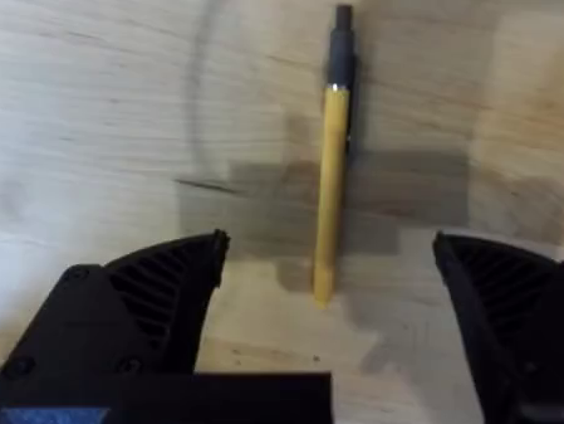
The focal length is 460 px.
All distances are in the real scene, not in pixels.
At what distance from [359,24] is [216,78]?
6.8cm

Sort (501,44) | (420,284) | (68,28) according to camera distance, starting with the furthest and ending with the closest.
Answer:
(420,284) > (68,28) > (501,44)

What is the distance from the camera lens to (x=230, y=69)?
0.682 ft

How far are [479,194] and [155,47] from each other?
6.43 inches

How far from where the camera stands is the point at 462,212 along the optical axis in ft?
0.709

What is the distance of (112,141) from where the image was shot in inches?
9.01

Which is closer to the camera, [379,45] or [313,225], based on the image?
[379,45]

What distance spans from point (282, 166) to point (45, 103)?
0.114 metres

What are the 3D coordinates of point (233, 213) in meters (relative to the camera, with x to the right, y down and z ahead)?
(-0.024, 0.001, 0.234)

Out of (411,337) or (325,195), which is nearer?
(325,195)

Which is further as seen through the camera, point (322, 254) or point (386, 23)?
point (322, 254)

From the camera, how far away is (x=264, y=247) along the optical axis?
239 millimetres

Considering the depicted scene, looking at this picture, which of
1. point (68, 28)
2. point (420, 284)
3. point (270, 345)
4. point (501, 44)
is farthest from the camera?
point (270, 345)

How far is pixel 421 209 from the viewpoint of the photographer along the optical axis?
219 millimetres

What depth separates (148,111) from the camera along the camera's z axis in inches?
8.68

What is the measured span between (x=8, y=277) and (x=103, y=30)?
0.149 metres

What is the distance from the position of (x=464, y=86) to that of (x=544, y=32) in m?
0.038

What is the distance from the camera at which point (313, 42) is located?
198 mm

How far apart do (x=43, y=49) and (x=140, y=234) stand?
0.315ft

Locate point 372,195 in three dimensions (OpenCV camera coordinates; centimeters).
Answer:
(4.4, -0.8, 22.0)

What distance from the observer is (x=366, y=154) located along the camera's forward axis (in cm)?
21.3

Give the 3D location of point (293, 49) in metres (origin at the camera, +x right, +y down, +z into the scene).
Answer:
(0.005, -0.071, 0.200)

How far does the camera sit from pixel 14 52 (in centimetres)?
22.0
